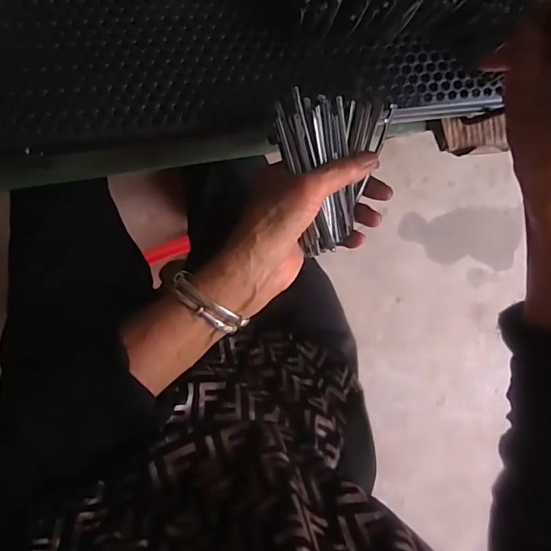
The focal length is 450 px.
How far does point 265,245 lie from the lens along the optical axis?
299mm

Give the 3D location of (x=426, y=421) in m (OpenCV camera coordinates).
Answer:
(0.379, 0.356, 1.237)

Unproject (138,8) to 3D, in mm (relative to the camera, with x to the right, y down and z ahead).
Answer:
(-110, -215, 328)

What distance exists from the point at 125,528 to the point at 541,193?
0.326 metres

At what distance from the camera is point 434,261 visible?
1.156 meters

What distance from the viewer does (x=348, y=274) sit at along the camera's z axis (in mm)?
1094

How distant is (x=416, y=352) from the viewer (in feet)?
3.891

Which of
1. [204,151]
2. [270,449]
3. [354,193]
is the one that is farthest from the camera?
[204,151]

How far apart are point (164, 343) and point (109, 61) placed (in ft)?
0.717

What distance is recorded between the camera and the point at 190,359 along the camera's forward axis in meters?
0.327

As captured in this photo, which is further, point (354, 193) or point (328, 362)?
point (328, 362)

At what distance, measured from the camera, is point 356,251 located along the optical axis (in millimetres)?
1090

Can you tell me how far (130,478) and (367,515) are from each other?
0.153 meters

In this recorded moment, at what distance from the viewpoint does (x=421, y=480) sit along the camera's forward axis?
123.4 cm

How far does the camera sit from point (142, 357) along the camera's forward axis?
1.002 feet

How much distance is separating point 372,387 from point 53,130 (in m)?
0.983

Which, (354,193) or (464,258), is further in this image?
(464,258)

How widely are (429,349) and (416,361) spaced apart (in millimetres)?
46

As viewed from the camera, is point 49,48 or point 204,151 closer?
point 49,48

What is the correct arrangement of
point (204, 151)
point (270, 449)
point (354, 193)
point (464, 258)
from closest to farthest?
1. point (270, 449)
2. point (354, 193)
3. point (204, 151)
4. point (464, 258)

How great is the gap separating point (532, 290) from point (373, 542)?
0.204 metres

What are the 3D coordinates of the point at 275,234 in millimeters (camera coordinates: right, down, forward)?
(-1, -30, 300)

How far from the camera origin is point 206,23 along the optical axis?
0.338 meters
